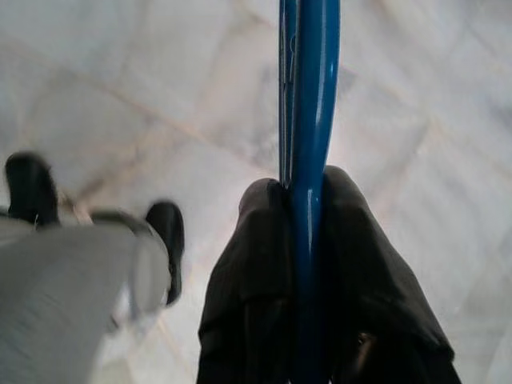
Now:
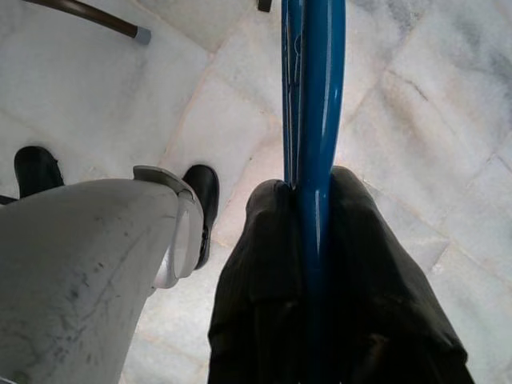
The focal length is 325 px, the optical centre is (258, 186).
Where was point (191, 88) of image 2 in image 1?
out of view
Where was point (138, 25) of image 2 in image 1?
out of view
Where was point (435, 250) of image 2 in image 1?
[418, 131]
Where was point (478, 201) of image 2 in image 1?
[456, 78]
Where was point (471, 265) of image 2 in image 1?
[455, 144]
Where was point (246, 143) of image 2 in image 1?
[219, 34]
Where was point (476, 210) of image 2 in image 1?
[454, 88]
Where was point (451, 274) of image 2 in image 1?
[436, 154]
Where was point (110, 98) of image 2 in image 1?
out of view
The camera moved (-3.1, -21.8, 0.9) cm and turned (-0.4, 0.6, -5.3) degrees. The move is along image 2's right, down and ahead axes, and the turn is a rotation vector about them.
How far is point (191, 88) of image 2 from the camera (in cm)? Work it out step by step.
Match in image 1: out of view, so can't triangulate
Depth by eye ≈ 58.5 cm
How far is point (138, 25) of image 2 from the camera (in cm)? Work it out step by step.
Match in image 1: out of view, so can't triangulate
Depth by eye ≈ 56.9 cm
